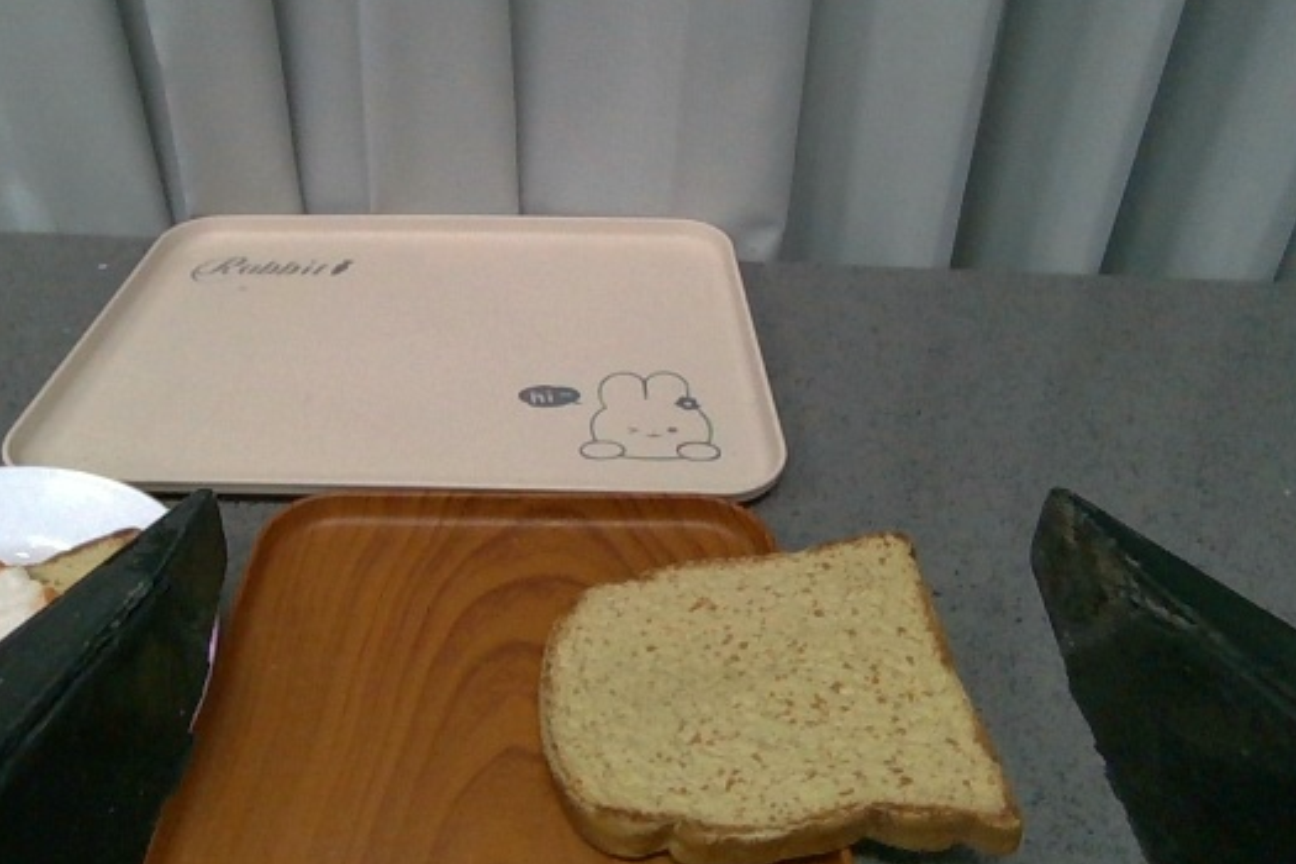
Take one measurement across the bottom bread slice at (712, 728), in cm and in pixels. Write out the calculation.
Actual size ~ 13.9 cm
Edge pixels: (547, 754), (964, 689)
Size in the image = sqrt((964 - 547)**2 + (754 - 689)**2) = 422 px
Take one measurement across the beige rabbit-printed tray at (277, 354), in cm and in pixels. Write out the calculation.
Actual size ~ 37.8 cm
Edge pixels: (73, 352), (762, 358)
Size in the image = sqrt((762 - 73)**2 + (358 - 352)**2) = 689 px
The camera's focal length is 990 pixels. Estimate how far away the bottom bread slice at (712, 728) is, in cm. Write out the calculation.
Depth = focal length * actual size / size in the image = 990 * 13.9 / 422 = 32.6 cm
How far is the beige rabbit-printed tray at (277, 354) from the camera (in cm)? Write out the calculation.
Depth = focal length * actual size / size in the image = 990 * 37.8 / 689 = 54.3 cm
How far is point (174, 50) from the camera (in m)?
0.59
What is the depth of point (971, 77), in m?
0.57
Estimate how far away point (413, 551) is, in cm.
42.6
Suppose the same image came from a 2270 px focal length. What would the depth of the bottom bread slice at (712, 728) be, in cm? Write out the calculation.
Depth = focal length * actual size / size in the image = 2270 * 13.9 / 422 = 74.8 cm
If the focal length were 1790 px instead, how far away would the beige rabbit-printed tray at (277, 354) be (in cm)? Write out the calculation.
Depth = focal length * actual size / size in the image = 1790 * 37.8 / 689 = 98.2 cm
